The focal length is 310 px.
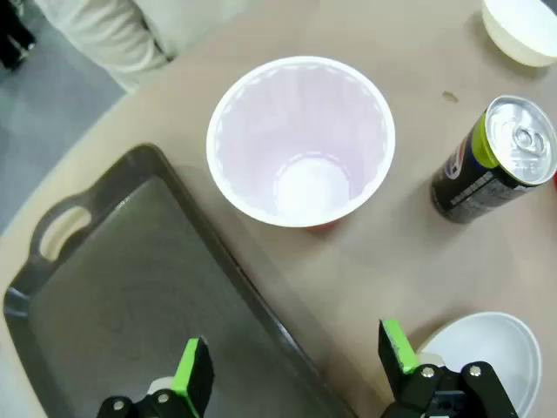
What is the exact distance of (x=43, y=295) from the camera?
0.264 metres

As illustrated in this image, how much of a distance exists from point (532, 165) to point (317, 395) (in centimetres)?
21.4

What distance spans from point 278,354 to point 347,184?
145 millimetres

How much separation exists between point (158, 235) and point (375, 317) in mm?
190

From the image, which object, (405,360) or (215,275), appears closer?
(405,360)

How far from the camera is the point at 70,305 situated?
256 mm

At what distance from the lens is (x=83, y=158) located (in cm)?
28.0

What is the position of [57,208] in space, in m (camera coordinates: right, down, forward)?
(-0.244, -0.018, 0.277)

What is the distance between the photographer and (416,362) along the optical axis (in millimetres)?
96

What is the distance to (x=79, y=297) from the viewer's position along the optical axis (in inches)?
10.04

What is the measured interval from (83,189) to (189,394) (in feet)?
0.878

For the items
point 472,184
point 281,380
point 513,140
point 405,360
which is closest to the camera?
point 405,360

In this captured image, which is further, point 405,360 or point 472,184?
point 472,184

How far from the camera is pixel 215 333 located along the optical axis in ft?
0.772

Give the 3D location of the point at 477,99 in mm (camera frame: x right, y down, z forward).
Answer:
(180, -117, 239)

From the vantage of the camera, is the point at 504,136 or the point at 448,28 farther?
the point at 448,28

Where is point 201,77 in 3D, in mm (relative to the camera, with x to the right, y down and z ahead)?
(-81, -144, 275)

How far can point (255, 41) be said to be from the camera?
273 millimetres

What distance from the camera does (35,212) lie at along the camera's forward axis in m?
0.282

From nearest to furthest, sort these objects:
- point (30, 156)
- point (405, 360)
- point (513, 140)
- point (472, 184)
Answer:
point (405, 360), point (513, 140), point (472, 184), point (30, 156)

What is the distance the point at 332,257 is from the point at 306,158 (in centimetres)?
8.2

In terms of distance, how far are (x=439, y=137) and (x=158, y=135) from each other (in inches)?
9.94

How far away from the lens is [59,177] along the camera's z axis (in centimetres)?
28.2
